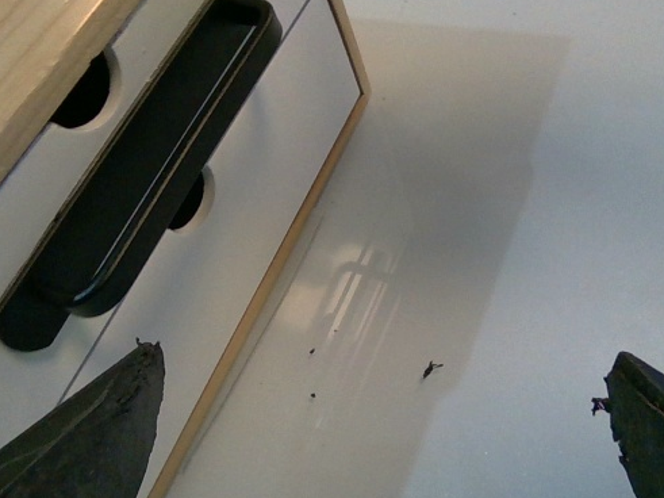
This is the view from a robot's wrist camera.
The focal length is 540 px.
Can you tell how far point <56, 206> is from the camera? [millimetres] 208mm
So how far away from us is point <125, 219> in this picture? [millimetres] 206mm
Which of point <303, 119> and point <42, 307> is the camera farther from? Point <303, 119>
